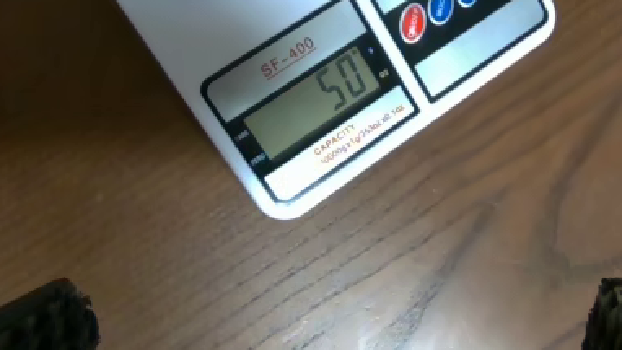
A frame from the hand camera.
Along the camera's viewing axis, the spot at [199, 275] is 210 millimetres out.
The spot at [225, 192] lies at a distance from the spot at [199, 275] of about 33 millimetres.
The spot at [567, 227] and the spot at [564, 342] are 52 millimetres apart.
